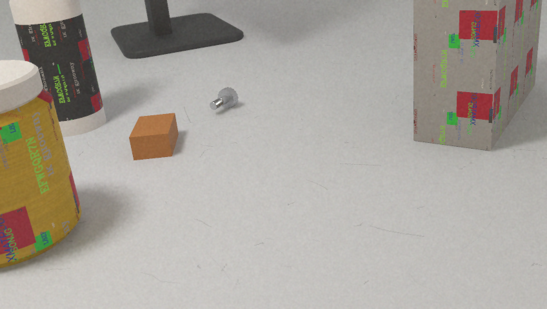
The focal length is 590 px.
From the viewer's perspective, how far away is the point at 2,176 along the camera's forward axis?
318mm

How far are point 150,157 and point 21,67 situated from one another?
5.60 inches

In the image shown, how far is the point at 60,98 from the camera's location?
1.701 ft

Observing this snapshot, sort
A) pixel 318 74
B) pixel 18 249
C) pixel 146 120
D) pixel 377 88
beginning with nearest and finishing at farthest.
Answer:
pixel 18 249, pixel 146 120, pixel 377 88, pixel 318 74

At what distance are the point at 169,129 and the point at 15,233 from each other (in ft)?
0.543

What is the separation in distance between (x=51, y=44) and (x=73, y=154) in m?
0.096

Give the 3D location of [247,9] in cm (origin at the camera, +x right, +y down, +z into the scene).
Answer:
(-4.6, -25.7, 104.7)

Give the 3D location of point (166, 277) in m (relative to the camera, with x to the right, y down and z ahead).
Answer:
(-0.057, 0.066, 0.316)

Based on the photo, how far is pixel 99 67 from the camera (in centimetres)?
76.3

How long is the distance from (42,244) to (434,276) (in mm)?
220

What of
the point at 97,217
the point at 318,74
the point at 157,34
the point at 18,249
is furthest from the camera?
the point at 157,34

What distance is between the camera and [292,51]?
2.425ft

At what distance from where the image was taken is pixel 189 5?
3.796 feet

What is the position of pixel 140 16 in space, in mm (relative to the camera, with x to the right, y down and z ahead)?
(-247, -257, 1094)

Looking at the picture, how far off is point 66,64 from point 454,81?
32.2 cm

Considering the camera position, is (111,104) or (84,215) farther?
(111,104)

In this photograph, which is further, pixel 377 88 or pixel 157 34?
pixel 157 34

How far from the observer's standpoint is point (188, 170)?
1.441 ft

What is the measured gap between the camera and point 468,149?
427 millimetres

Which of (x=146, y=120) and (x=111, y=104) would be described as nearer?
(x=146, y=120)

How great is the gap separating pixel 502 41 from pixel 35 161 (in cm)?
30.9

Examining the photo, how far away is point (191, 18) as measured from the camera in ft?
3.157

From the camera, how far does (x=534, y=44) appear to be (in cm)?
50.6
